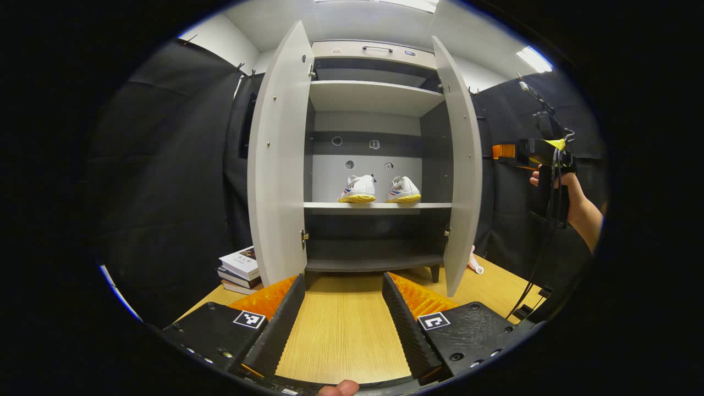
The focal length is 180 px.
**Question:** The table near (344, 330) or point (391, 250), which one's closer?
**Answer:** The table near (344, 330)

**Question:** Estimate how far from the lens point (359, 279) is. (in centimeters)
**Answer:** 57.3cm

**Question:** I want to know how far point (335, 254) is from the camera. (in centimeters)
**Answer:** 55.5cm

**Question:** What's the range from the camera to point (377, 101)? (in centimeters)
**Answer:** 49.9cm

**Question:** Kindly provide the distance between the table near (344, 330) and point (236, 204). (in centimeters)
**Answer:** 85.8cm

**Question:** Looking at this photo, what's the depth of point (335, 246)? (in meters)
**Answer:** 0.609m

